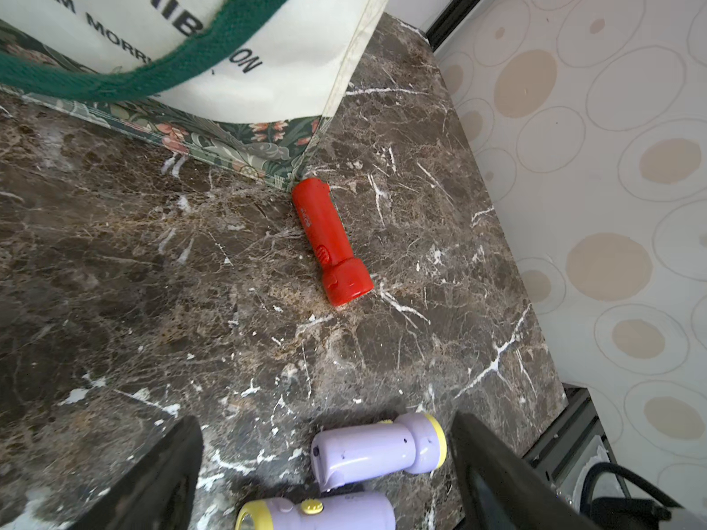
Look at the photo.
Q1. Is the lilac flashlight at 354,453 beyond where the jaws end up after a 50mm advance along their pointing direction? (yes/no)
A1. yes

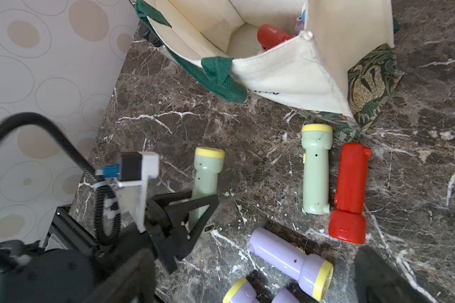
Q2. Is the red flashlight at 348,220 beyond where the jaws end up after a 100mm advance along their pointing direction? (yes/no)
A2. yes

